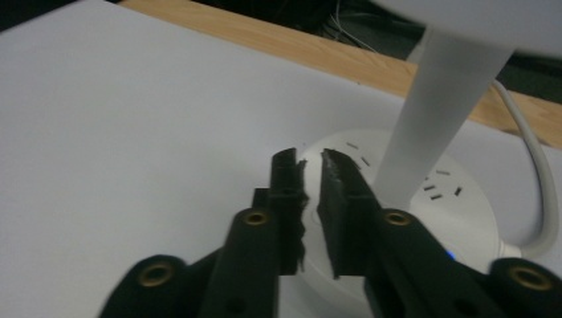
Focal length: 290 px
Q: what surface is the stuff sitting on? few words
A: White tabletop with a wooden edge
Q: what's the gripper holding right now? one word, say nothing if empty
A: Nothing
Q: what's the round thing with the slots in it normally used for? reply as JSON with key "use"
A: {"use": "plugging in electrical devices for power"}
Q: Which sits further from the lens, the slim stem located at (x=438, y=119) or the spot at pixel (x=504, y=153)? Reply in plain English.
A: The spot at pixel (x=504, y=153) is the farther one.
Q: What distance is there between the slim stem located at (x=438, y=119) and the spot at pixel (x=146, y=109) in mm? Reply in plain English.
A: approx 234 millimetres
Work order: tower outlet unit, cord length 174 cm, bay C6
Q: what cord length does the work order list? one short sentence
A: The work order lists a cord length of 174 cm.
